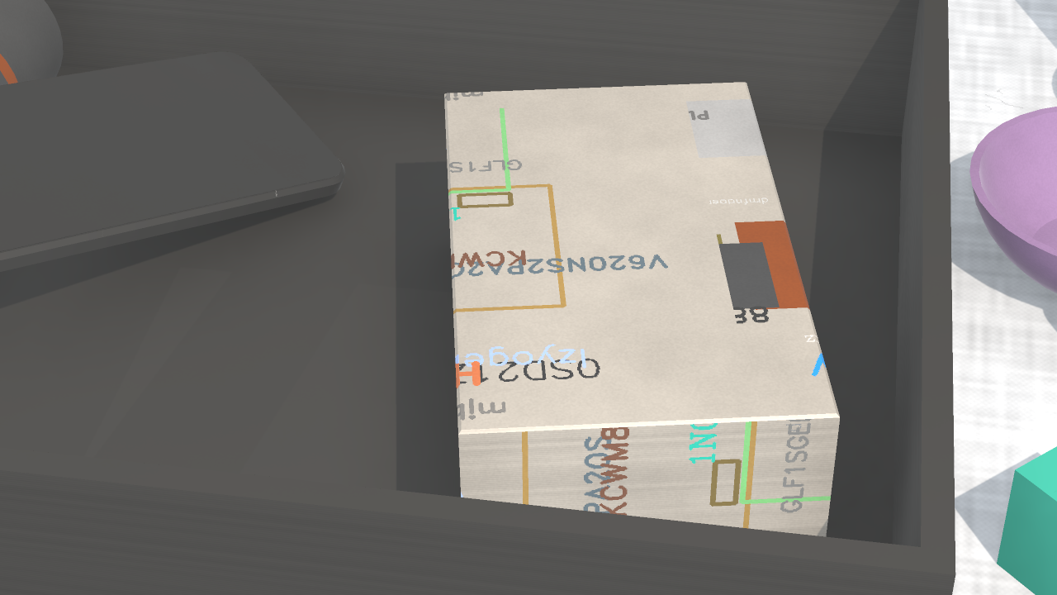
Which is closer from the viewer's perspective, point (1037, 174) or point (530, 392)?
point (530, 392)

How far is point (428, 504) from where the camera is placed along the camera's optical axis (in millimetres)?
449

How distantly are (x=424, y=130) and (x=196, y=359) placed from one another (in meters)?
0.15

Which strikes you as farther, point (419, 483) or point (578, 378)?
point (419, 483)

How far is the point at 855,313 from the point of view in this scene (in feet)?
2.04

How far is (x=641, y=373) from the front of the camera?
1.659ft

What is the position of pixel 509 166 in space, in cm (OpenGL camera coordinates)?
(-0.6, 3.9, -58.3)

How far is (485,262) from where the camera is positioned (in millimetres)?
545

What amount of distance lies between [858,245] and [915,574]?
23.4cm

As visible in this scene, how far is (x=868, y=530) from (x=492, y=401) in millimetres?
120

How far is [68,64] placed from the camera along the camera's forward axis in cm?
74.4

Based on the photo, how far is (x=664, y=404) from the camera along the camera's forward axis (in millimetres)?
496

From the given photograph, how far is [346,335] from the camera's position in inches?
24.19

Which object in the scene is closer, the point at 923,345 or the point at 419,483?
the point at 923,345

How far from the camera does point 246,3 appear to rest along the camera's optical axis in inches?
28.12

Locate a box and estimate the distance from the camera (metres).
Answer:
[632, 310], 0.527 metres

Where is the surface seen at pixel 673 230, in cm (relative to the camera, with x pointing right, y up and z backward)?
(4.2, 1.9, -55.6)

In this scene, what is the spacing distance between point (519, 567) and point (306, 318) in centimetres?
19.2
